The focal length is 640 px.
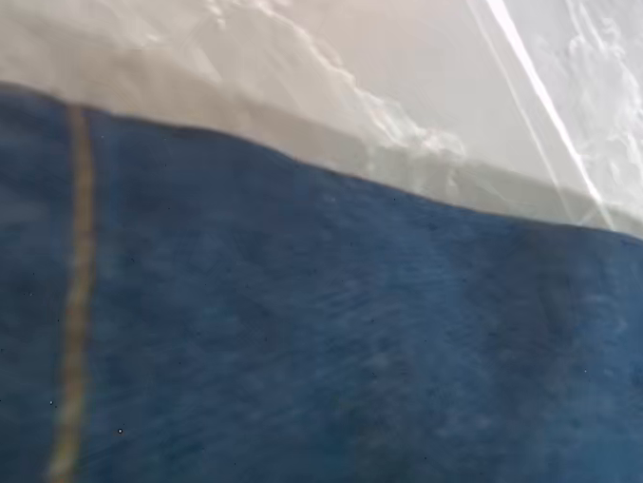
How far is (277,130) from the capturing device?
13.2 centimetres

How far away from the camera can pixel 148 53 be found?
12.6 centimetres

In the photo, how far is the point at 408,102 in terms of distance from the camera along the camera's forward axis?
147 millimetres

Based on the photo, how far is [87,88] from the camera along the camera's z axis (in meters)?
0.120

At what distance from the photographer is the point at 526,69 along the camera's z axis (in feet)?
0.537

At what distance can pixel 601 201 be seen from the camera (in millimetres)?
164

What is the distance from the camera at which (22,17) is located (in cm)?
11.8

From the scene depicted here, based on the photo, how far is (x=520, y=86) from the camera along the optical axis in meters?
0.162
